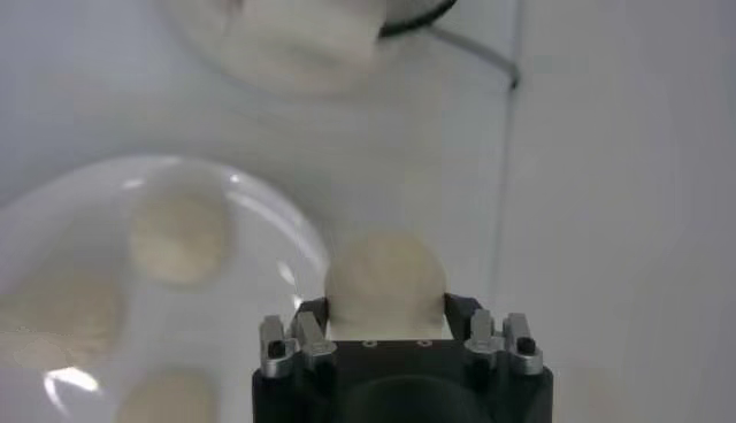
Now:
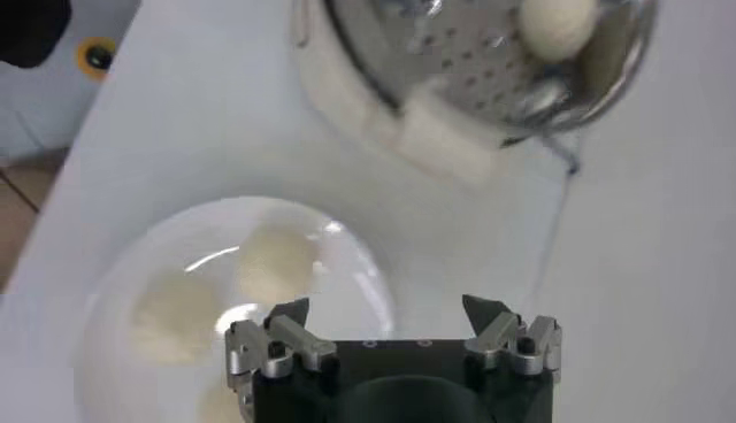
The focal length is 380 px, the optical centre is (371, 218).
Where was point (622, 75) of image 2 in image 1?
out of view
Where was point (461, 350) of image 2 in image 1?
on the gripper
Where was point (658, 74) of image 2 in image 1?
out of view
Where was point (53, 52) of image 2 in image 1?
out of view
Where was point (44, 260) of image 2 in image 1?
out of view
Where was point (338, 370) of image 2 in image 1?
on the gripper
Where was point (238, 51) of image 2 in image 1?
out of view
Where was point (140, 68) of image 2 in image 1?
out of view
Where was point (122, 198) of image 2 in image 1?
out of view
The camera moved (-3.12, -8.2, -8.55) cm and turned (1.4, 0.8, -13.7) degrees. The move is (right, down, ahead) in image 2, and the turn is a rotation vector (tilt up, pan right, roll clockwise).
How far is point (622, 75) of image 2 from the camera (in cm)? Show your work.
In image 1: out of view, so can't triangulate
Depth ≈ 34.3 cm
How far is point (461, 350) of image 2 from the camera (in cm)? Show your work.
In image 1: it moves with the camera, so can't triangulate
Depth ≈ 16.1 cm
